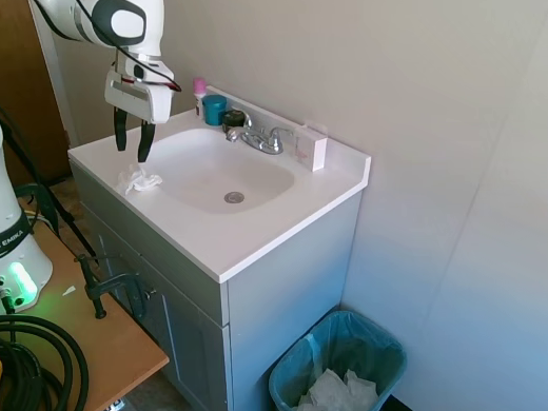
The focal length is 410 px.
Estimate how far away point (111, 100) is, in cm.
90.7
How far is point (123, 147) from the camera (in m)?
0.941
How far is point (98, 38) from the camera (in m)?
0.728
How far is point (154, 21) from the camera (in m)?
0.801
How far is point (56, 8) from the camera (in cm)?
73.8
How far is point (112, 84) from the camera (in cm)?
90.1
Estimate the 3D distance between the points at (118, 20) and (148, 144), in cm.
25.2
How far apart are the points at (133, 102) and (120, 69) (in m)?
0.069
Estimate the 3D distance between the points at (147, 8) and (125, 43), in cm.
8.5
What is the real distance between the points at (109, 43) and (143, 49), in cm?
8.3
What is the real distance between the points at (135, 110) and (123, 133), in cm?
10.1
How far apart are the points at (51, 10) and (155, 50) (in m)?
0.188
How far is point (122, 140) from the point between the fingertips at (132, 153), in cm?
4.4
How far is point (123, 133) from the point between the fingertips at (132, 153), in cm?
5.3
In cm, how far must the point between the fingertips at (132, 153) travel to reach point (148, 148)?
5.8
